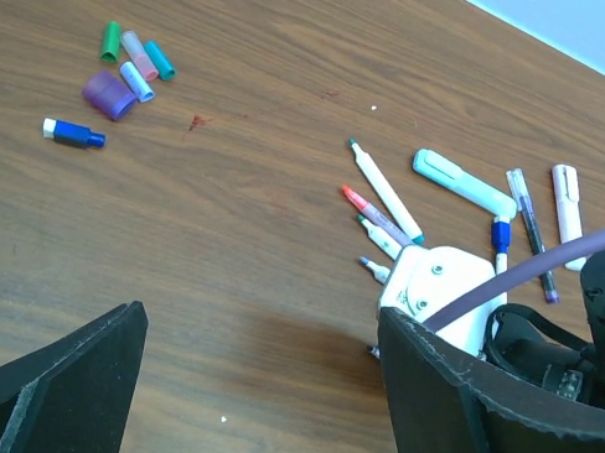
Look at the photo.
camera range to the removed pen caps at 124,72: 36.6 cm
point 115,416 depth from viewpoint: 12.1 cm
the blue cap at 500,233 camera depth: 46.7 cm
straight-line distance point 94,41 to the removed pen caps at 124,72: 3.8 cm
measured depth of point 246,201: 38.2 cm
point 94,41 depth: 37.3 cm
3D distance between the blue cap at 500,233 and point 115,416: 42.2 cm
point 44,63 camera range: 35.1 cm
